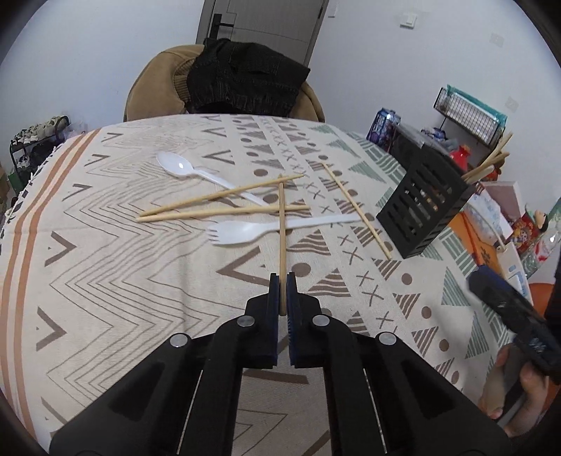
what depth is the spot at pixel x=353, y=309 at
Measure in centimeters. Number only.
17.4
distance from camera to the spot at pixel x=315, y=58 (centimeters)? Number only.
129.7
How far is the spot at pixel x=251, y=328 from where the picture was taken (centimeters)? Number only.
7.1
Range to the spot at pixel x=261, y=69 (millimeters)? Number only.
439
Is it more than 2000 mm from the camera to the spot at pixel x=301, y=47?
Nope.
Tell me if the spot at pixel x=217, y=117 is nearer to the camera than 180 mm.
Nope.
